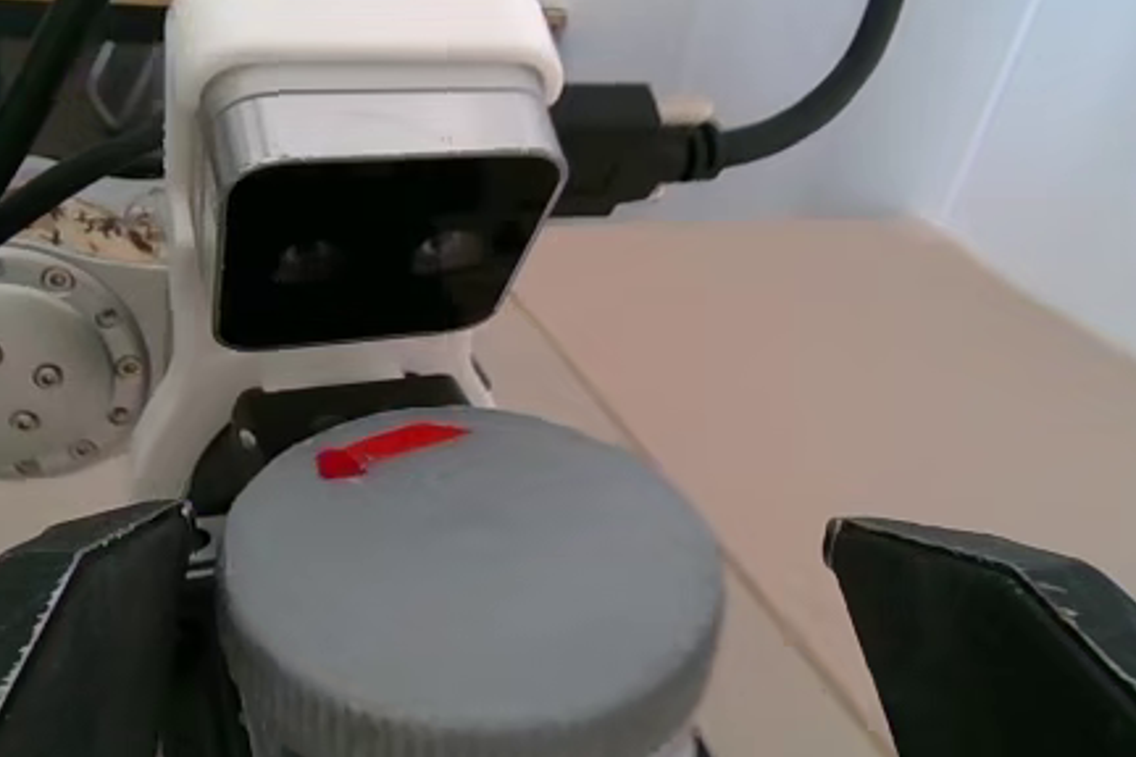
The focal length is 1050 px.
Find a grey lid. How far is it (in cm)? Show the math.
Location: (479, 619)
Edges: (222, 603), (721, 603)
Apparent size = 721 - 222 = 499 px
True size: about 4.3 cm
Depth = focal length * true size / apparent size = 1050 * 4.3 / 499 = 9.0 cm
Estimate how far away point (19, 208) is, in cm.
14.3
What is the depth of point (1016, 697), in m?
0.075
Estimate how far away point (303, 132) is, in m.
0.109
